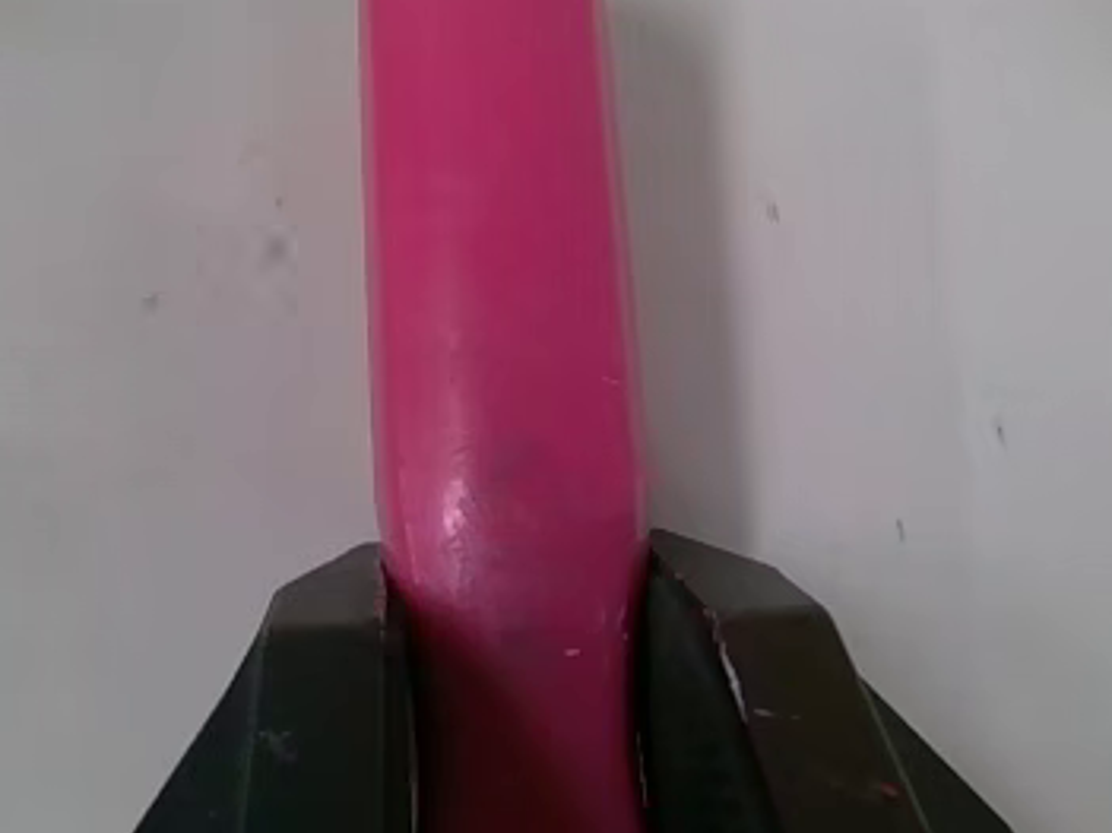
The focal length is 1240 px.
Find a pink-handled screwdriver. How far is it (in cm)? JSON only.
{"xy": [486, 194], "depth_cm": 9.4}
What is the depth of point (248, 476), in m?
0.10
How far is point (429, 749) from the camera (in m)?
0.08
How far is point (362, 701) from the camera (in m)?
0.07
